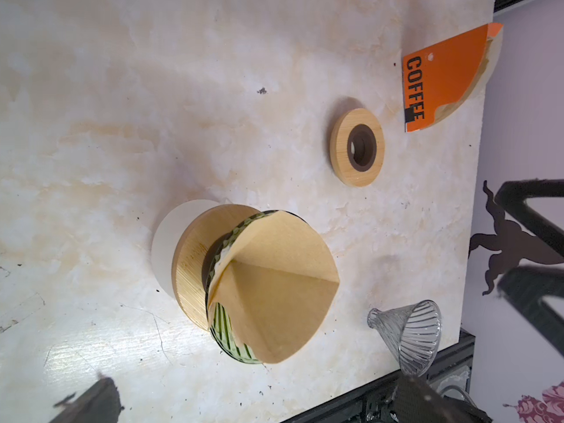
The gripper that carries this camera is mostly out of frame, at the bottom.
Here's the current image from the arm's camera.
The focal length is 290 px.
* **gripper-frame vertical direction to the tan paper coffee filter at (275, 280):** down
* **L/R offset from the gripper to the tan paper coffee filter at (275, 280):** 1.8 cm right
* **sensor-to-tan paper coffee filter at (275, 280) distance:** 23.1 cm
